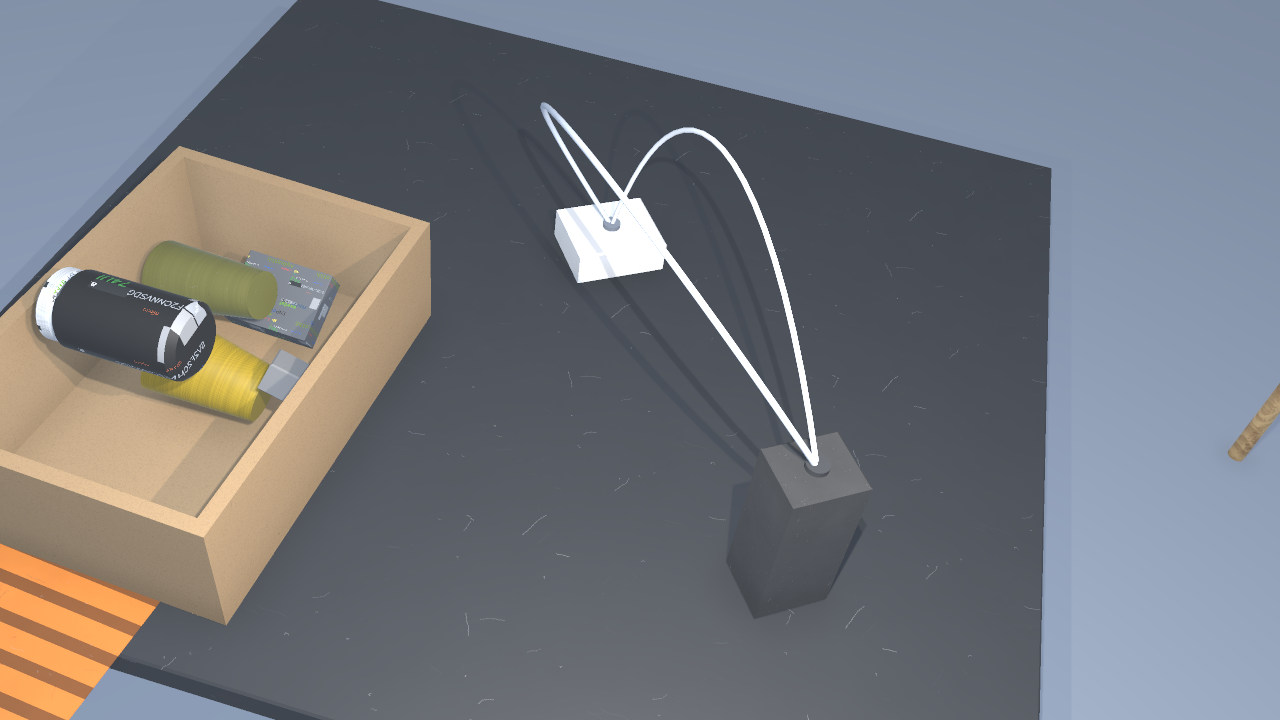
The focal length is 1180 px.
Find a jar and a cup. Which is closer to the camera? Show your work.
Jar: at (126, 322), depth ~ 93.5 cm
Cup: at (211, 280), depth ~ 107.8 cm
Comparison: 93.5 < 107.8
Answer: jar
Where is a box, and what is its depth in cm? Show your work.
Pixel: (293, 301)
Opposite edges: (271, 335), (294, 264)
Span in pixels = sqrt((294 - 271)**2 + (335 - 264)**2) = 75 px
True span ~ 7.2 cm
Distance = focal length * true span / span in pixels = 1180 * 7.2 / 75 = 113.3 cm
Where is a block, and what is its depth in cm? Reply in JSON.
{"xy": [282, 375], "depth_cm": 99.4}
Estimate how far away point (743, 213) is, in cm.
135.5
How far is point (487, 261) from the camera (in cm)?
124.8
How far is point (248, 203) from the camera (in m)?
1.14
